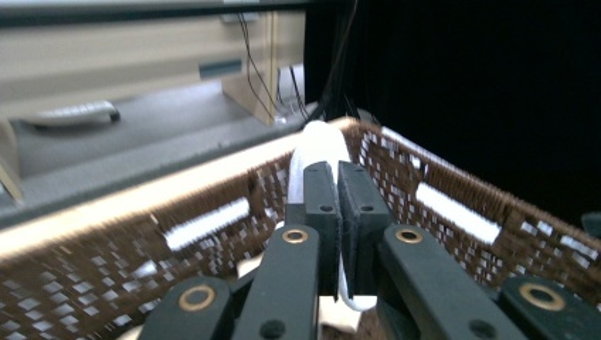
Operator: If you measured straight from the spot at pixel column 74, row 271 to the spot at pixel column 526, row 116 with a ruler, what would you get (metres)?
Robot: 1.32 metres.
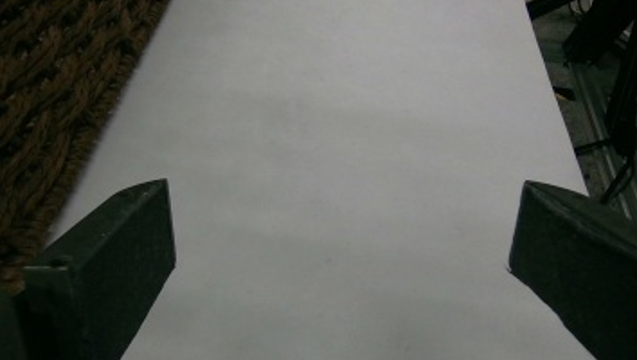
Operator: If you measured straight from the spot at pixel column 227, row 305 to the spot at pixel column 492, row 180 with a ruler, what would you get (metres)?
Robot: 0.12 metres.
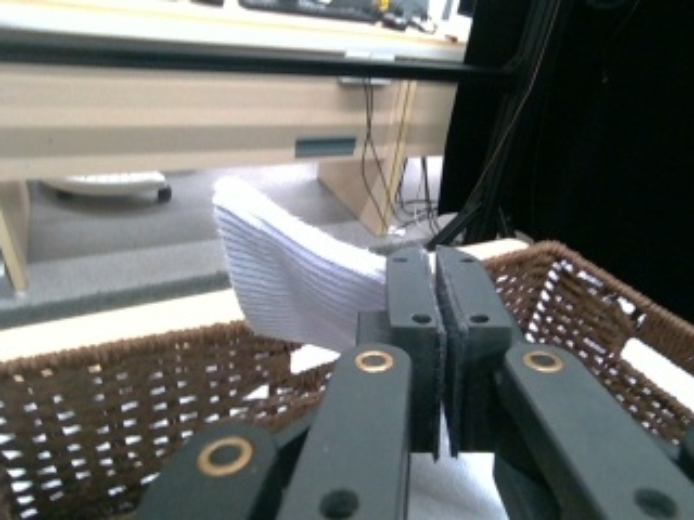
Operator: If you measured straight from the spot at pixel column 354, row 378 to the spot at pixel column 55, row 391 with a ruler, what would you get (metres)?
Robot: 0.21 metres.
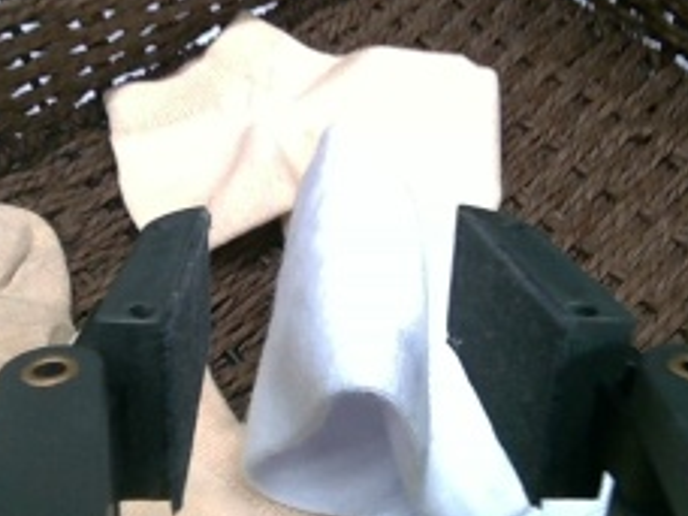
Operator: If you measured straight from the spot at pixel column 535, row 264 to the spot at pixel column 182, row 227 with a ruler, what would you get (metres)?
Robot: 0.05 metres.
